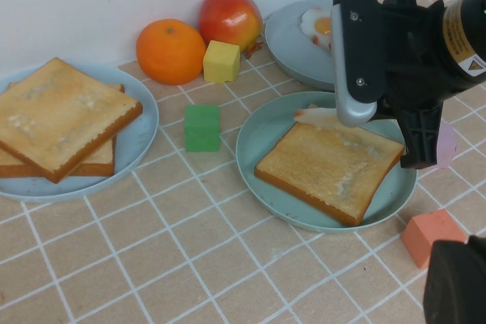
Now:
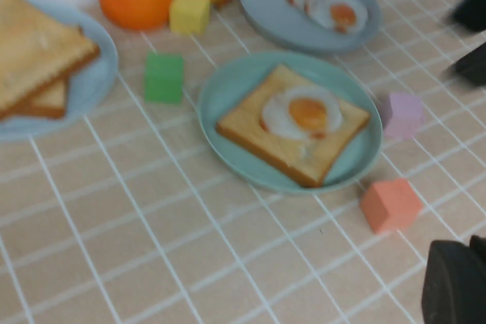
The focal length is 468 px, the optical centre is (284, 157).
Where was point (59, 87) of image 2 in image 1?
[107, 145]
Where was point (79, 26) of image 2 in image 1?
[121, 85]
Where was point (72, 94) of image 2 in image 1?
[118, 150]
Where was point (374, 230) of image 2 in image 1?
[418, 264]
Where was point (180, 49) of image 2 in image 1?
[215, 98]
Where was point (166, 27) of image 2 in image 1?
[201, 78]
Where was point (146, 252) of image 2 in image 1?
[197, 300]
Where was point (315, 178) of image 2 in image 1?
[355, 215]
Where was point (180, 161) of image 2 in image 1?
[223, 207]
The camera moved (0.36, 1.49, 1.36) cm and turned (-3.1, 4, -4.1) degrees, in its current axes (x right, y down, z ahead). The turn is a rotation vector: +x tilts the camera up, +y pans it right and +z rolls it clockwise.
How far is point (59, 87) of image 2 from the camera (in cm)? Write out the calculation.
Same point in image 1: (107, 145)
Lens distortion: small
With the camera's turn undone = (107, 145) rotated by (3.1, -4, 4.1) degrees = (70, 105)
Disparity in y = 105 − 87 = 18 px
Pixels from centre = 105 − 157 = -52 px
Depth = (focal length × move down − pixels from centre × move ahead) / disparity = (468 × 1.49 − (-52) × 1.36) / 18 = (697.32 − (-70.72)) / 18 = 768.04 / 18 = 42.7 cm
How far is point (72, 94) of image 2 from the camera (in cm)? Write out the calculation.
Same point in image 1: (118, 150)
Lens distortion: small
With the camera's turn undone = (118, 150) rotated by (3.1, -4, 4.1) degrees = (82, 111)
Disparity in y = 111 − 94 = 17 px
Pixels from centre = 111 − 157 = -46 px
Depth = (focal length × move down − pixels from centre × move ahead) / disparity = (468 × 1.49 − (-46) × 1.36) / 17 = (697.32 − (-62.56)) / 17 = 759.88 / 17 = 44.7 cm
